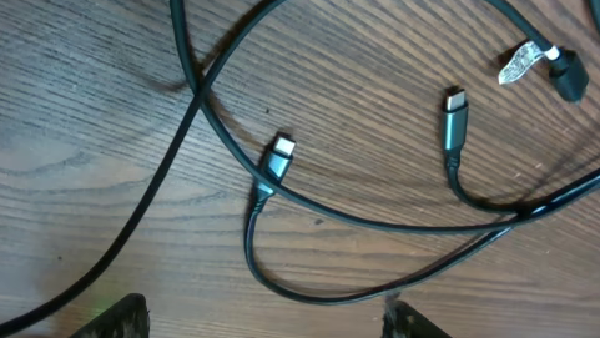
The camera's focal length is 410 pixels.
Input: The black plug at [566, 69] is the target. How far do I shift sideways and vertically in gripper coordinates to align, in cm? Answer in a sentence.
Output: The alignment correction needed for the black plug at [566, 69] in the gripper's own frame is 11.9 cm right and 4.0 cm up.
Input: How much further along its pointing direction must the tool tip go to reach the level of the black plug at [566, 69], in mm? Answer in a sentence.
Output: The forward distance from the fingertips along the gripper's pointing direction to the black plug at [566, 69] is 92 mm.
